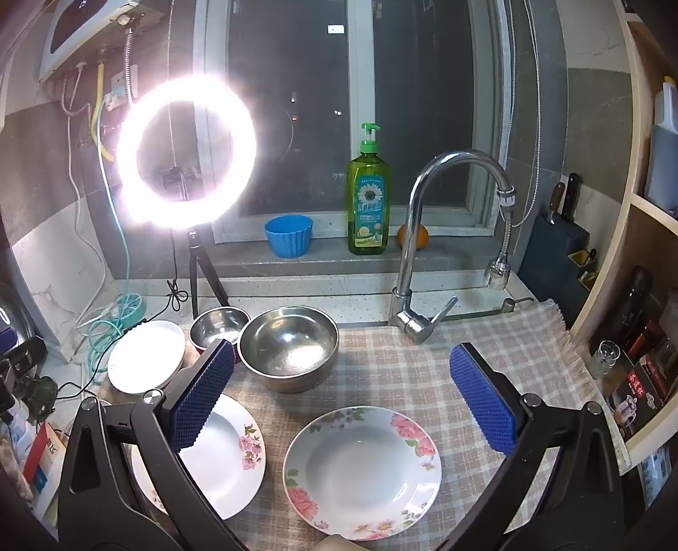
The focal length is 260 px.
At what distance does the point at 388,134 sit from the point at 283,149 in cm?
25.7

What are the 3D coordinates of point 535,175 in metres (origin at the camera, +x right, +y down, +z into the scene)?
(0.461, -0.219, 0.464)

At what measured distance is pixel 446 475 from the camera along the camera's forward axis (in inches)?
9.07

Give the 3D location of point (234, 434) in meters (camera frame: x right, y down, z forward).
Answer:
(-0.138, 0.216, 0.269)

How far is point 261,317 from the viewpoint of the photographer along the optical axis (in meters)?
0.396

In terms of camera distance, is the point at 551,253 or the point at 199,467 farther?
the point at 551,253

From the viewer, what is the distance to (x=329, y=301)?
1.932ft

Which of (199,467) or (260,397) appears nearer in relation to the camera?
(199,467)

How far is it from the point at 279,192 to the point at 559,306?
0.726 meters

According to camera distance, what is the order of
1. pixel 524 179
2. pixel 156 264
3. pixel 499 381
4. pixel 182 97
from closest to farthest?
1. pixel 499 381
2. pixel 182 97
3. pixel 524 179
4. pixel 156 264

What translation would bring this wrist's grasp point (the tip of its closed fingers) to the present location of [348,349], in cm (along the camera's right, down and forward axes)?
(1.1, 10.0, 29.8)

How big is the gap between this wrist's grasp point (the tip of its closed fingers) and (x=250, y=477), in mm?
247

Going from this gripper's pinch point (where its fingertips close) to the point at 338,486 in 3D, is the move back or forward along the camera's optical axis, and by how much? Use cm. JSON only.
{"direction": "forward", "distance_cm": 10.1}

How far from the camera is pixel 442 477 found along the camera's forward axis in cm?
23.0

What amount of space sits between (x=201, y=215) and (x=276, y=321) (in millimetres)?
230

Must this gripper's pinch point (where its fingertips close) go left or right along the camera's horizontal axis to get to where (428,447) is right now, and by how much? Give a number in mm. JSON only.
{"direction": "right", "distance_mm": 104}

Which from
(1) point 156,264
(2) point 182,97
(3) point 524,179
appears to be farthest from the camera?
(1) point 156,264

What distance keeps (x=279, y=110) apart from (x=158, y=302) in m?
0.580

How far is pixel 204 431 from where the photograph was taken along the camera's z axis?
0.905ft

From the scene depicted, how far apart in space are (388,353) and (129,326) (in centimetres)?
60.9

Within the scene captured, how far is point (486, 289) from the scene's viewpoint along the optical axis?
0.604 meters

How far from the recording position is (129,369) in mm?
345

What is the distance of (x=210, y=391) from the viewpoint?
7.9 cm

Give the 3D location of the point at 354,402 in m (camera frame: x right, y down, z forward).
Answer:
(0.019, 0.191, 0.339)

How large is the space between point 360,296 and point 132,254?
2.049ft

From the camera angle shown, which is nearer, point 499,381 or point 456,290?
point 499,381

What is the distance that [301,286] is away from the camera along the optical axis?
59.2cm
